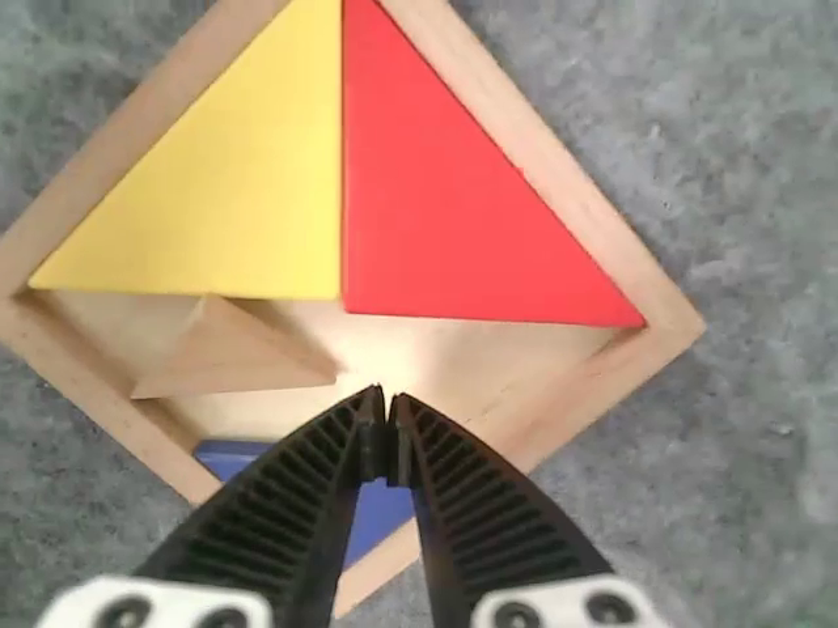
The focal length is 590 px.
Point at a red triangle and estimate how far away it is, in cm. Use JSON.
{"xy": [452, 238], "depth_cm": 13.4}
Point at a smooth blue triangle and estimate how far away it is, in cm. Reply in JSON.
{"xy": [385, 509], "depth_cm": 15.6}
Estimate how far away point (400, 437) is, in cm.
11.4
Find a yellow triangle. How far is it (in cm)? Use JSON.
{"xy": [228, 209], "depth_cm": 13.0}
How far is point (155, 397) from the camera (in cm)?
14.4
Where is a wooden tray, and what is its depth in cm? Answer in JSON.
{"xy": [528, 386], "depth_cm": 14.8}
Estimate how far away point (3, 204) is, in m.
0.133
